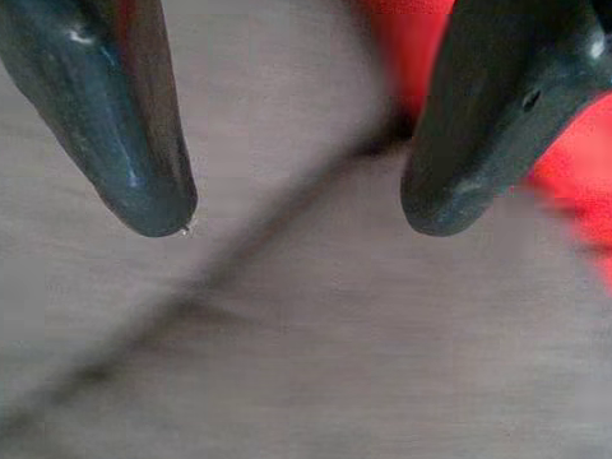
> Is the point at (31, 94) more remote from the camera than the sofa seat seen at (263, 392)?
No.
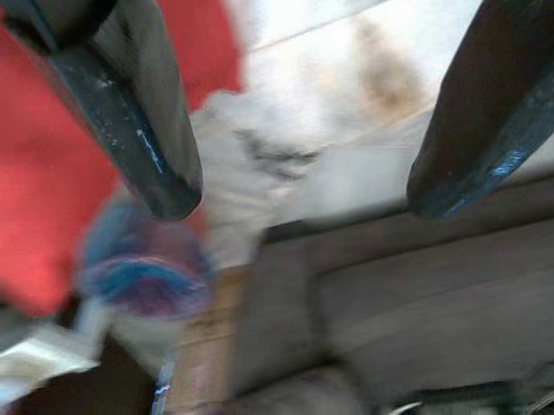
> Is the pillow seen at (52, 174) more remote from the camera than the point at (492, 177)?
Yes.
